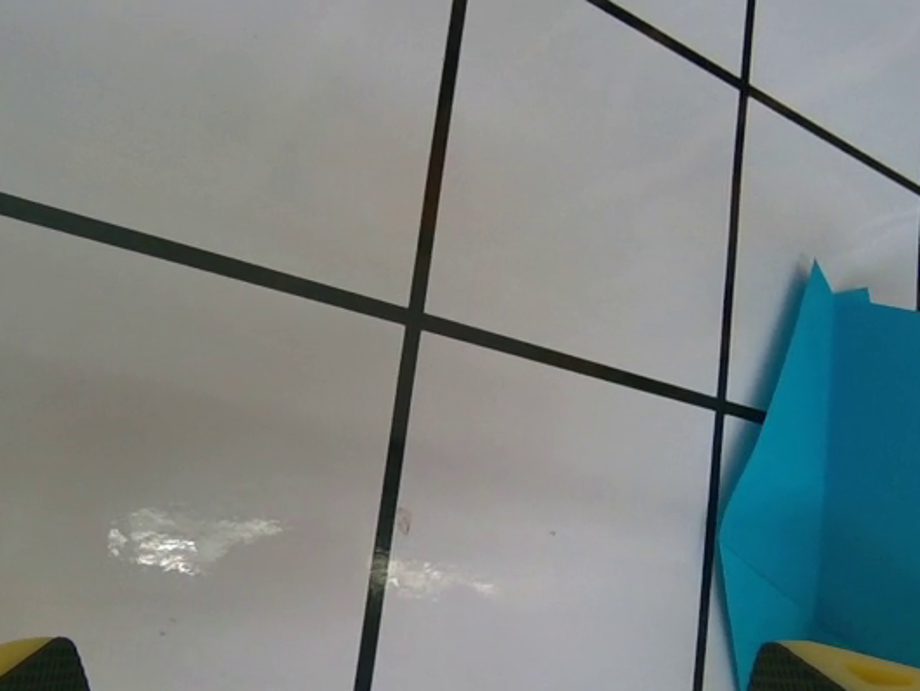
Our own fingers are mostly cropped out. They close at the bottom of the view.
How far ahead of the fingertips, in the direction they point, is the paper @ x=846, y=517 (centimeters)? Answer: 10.7 centimeters ahead.
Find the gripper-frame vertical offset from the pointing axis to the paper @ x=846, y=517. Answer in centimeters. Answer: You'd move 4.8 centimeters down.
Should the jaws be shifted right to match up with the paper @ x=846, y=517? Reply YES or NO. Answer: YES
